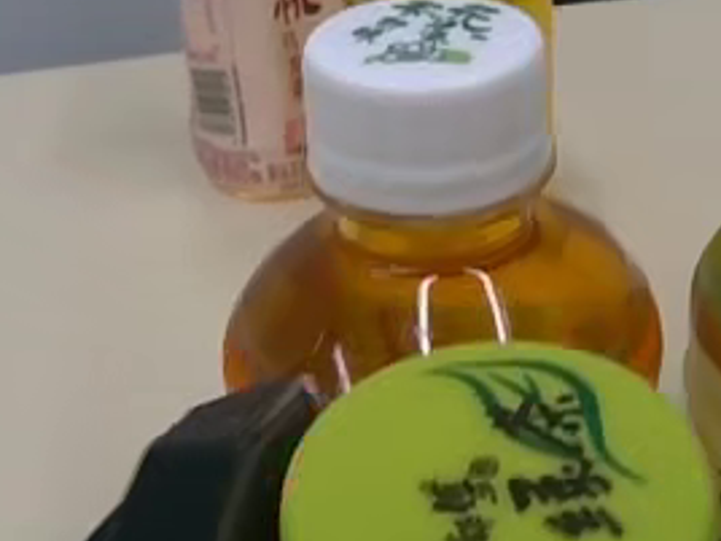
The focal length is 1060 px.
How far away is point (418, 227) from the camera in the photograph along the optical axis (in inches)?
4.88

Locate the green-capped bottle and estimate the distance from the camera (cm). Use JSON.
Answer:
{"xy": [499, 536], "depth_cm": 6.4}

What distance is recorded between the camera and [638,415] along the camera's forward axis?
71mm

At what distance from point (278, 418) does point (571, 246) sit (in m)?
0.06

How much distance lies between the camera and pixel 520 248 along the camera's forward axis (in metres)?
0.13

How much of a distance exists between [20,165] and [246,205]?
0.10 m

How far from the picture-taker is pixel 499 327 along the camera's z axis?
0.13m

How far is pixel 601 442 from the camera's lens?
7.0cm

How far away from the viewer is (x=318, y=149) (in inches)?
4.97

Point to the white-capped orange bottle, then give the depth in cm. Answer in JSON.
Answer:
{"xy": [426, 109], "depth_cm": 11.6}

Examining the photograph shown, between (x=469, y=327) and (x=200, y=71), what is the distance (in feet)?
0.88

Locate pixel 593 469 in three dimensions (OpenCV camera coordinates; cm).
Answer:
(1.5, 1.3, 6.8)

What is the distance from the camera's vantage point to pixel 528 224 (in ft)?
0.43

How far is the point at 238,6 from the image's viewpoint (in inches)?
14.03

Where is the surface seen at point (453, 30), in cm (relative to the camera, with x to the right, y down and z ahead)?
(1.1, -2.8, 12.6)
